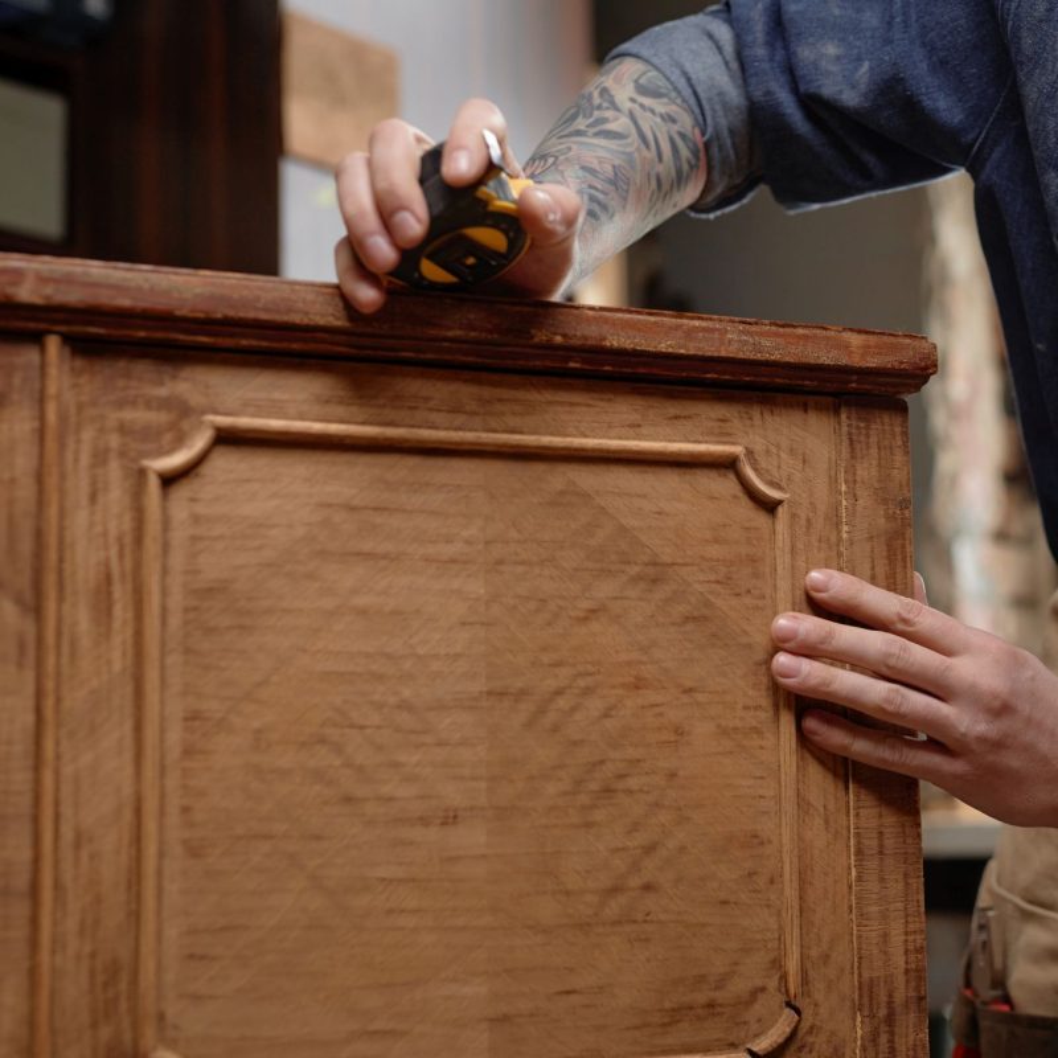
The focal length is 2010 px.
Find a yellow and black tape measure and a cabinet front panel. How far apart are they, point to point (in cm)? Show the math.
Yellow and black tape measure: at (466, 228), depth ≈ 96.2 cm
Cabinet front panel: at (442, 717), depth ≈ 97.6 cm
Offset across the image ≈ 23.6 cm
Depth offset = 97.6 - 96.2 = 1.4 cm
Total distance = sqrt(offset across the image^2 + depth offset^2) = sqrt(23.6^2 + 1.4^2) = 23.6 cm
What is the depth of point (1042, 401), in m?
1.346
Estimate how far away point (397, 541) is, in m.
0.979
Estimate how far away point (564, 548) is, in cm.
100.5
